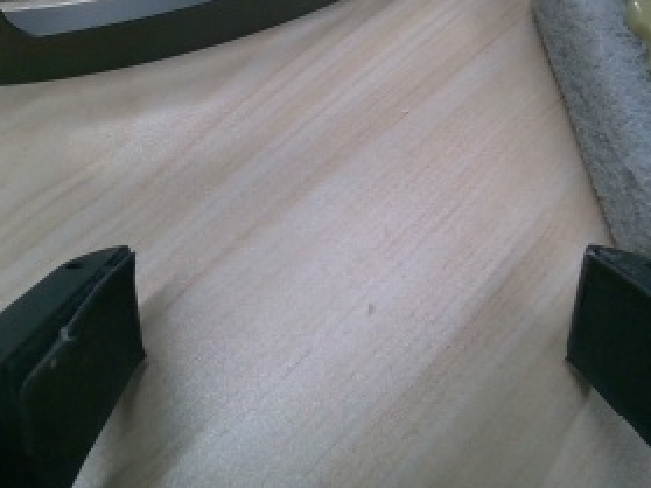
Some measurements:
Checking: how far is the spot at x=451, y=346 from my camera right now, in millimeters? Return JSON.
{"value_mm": 101}
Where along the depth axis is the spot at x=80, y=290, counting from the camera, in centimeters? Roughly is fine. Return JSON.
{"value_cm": 7}
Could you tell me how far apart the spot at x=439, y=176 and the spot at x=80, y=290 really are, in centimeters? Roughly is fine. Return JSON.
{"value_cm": 8}
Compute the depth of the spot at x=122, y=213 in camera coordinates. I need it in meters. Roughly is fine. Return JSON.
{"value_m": 0.11}
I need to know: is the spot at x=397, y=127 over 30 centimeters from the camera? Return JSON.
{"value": false}
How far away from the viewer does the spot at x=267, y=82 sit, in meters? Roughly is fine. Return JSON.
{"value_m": 0.13}
